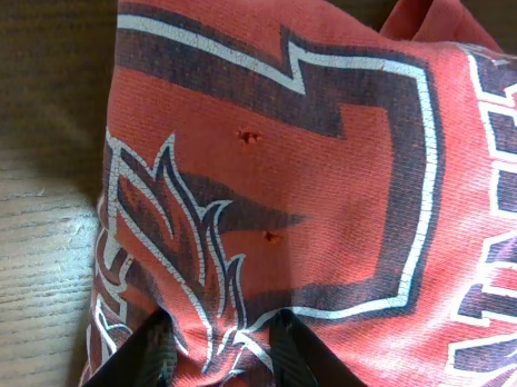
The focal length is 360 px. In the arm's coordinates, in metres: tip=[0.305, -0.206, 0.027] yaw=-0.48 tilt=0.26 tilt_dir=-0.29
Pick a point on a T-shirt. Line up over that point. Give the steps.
T-shirt: pixel (340, 157)
Going straight down, the gripper lands at: (220, 328)
Gap right in the image ≈ 0.024 m
Gap up in the image ≈ 0.047 m
Image right, in the arm's axes = (cos(yaw), sin(yaw)) = (cos(-0.48), sin(-0.48)) = (0.887, -0.462)
Image up, in the arm's axes = (-sin(yaw), cos(yaw)) = (0.462, 0.887)
Move = gap right * image right + gap up * image up = 0.024 * (0.887, -0.462) + 0.047 * (0.462, 0.887) = (0.043, 0.031) m
Goal = tip + move = (0.305, -0.206) + (0.043, 0.031) = (0.348, -0.175) m
Distance to move = sqrt(0.043^2 + 0.031^2) = 0.053 m
Already lined up (within 0.02 m)? 0.053 >= 0.02, so no
